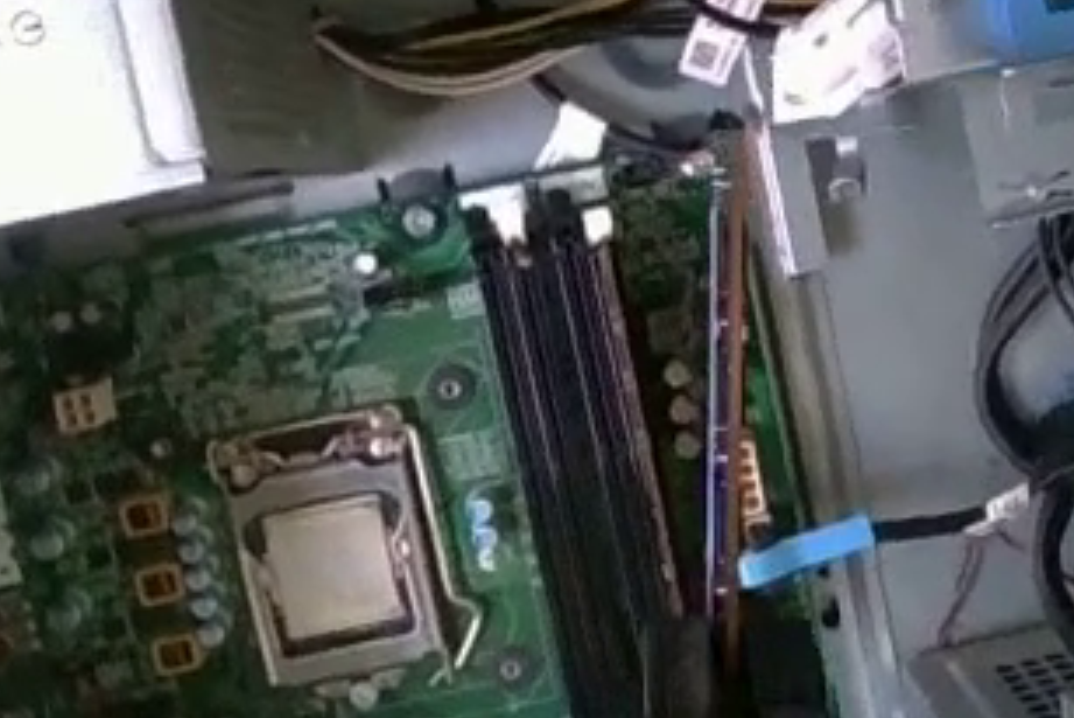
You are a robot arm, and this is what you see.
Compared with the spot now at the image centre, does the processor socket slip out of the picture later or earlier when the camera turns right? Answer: Earlier.
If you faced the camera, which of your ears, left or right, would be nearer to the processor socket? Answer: Right.
